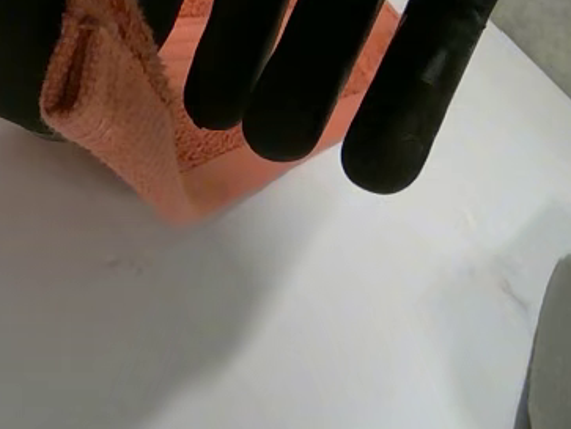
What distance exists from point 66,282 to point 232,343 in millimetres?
50

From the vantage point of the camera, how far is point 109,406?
5.50 inches

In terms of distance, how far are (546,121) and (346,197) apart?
0.317 meters

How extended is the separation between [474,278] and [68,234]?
0.608 ft

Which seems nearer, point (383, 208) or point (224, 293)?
point (224, 293)

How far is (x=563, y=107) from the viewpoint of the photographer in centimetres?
58.0

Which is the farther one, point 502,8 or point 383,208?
point 502,8

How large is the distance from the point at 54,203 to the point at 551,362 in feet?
0.689

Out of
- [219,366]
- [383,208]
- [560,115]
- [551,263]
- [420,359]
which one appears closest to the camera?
[219,366]

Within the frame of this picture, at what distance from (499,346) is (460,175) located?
0.345 feet

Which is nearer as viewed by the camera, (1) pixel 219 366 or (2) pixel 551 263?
(1) pixel 219 366

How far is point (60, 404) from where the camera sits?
13.2 centimetres

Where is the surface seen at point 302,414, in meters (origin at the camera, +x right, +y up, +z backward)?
(0.004, -0.055, -0.176)

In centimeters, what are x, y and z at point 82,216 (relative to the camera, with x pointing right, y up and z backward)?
(-5.5, -0.1, -16.4)

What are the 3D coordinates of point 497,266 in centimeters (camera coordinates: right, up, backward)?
(9.6, -2.3, -30.3)

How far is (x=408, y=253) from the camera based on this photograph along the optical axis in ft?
0.851

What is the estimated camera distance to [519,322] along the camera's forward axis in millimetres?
283

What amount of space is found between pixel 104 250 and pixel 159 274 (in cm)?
1.7

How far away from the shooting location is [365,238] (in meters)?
0.246

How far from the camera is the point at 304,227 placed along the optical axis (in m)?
0.225

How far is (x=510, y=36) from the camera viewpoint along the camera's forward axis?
0.620 metres

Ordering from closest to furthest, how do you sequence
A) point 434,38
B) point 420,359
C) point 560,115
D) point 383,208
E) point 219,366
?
point 434,38
point 219,366
point 420,359
point 383,208
point 560,115

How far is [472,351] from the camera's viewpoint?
24.7 centimetres
